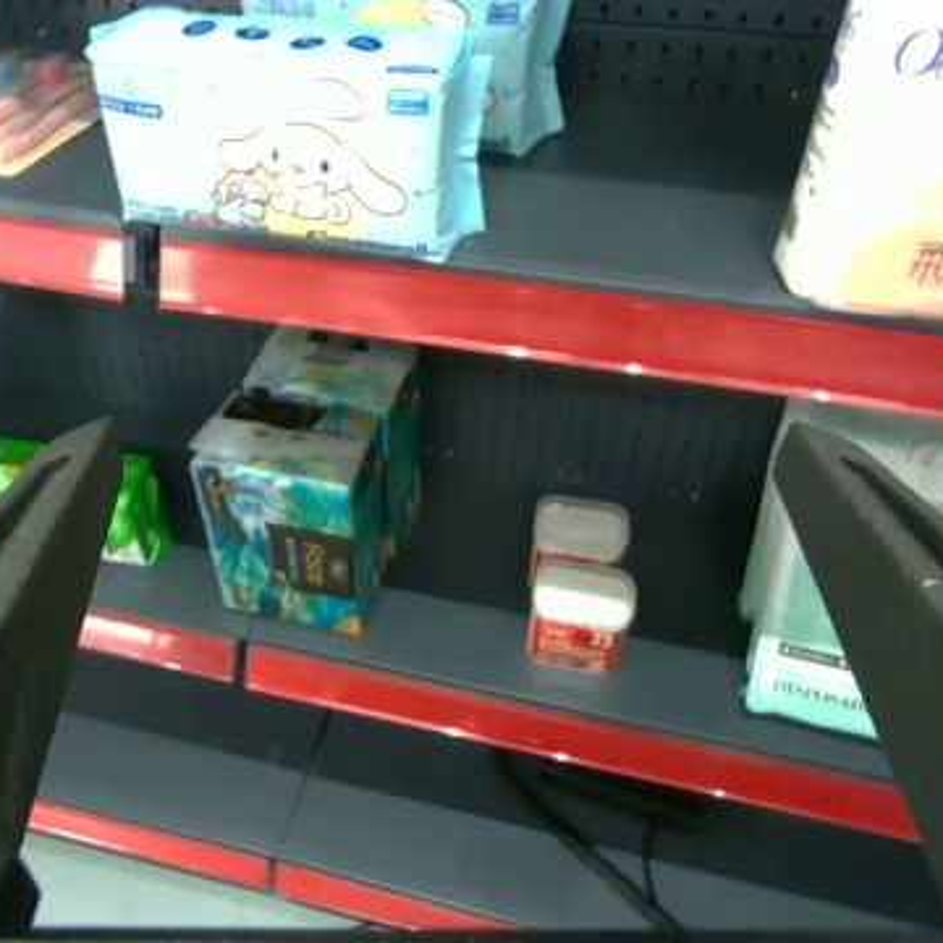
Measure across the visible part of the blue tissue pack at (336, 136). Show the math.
Real size ≈ 20.3 cm
Opposite edges: (105, 118), (476, 148)
Apparent size = √((476 - 105)² + (148 - 118)²) = 372 px
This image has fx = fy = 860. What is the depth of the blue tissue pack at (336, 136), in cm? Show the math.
Depth = focal length · real size / apparent size = 860 · 20.3 / 372 = 46.9 cm
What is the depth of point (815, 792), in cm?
68.5
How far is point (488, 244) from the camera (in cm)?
48.4
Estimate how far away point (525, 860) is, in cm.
97.5
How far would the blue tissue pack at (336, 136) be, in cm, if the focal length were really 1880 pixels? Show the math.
Depth = focal length · real size / apparent size = 1880 · 20.3 / 372 = 102.6 cm
